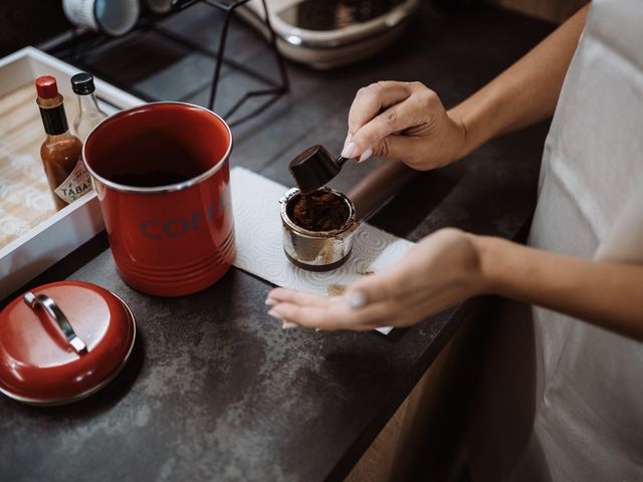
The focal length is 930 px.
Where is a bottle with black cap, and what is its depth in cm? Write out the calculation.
Location: (85, 105)
Edges: (83, 72), (83, 141)
Apparent size = 141 − 72 = 69 px
True size ≈ 6.1 cm
Depth = focal length × true size ÷ apparent size = 930 × 6.1 ÷ 69 = 82.2 cm
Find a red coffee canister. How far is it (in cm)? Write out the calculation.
Location: (164, 195)
Edges: (150, 104), (182, 293)
Apparent size = √((182 − 150)² + (293 − 104)²) = 192 px
True size ≈ 15.9 cm
Depth = focal length × true size ÷ apparent size = 930 × 15.9 ÷ 192 = 77.0 cm
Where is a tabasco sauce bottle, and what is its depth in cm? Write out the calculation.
Location: (60, 148)
Edges: (44, 76), (71, 201)
Apparent size = √((71 − 44)² + (201 − 76)²) = 128 px
True size ≈ 11.0 cm
Depth = focal length × true size ÷ apparent size = 930 × 11.0 ÷ 128 = 79.9 cm
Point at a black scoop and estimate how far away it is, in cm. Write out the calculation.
Location: (314, 169)
Edges: (293, 177), (345, 158)
Apparent size = √((345 − 293)² + (177 − 158)²) = 55 px
True size ≈ 4.5 cm
Depth = focal length × true size ÷ apparent size = 930 × 4.5 ÷ 55 = 76.1 cm
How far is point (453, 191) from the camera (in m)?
0.935
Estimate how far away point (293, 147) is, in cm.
98.8
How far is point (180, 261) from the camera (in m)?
0.762
